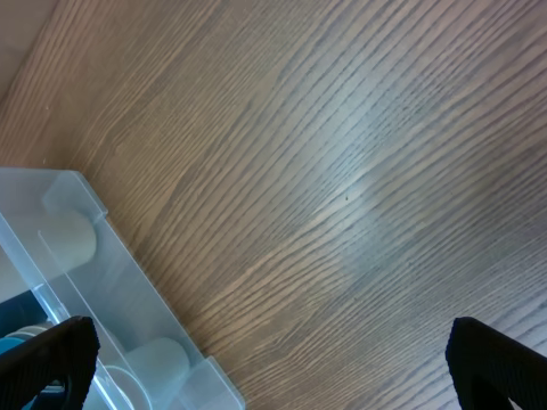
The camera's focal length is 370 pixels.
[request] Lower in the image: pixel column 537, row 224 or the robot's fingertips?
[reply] In the image, the robot's fingertips appear lower than pixel column 537, row 224.
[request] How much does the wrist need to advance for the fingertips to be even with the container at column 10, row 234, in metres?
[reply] Estimated 0.194 m.
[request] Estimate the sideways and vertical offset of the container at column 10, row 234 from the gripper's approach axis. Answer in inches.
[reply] It's 8.5 in to the left and 3.1 in down in the gripper's frame.
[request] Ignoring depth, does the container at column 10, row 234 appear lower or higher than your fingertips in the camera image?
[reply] The container at column 10, row 234 is higher in the camera image.
